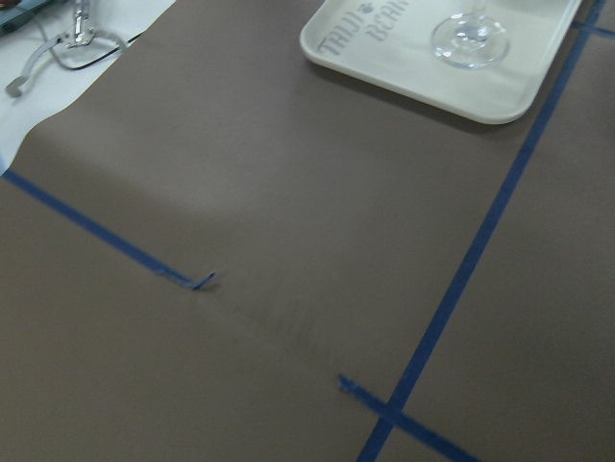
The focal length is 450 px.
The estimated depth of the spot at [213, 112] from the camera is 0.42 m.
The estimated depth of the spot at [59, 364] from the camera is 0.33 m.
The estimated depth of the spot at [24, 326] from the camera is 0.35 m.
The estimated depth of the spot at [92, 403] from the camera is 0.32 m.
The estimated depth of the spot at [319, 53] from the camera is 0.44 m.
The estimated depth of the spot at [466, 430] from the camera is 0.28 m.
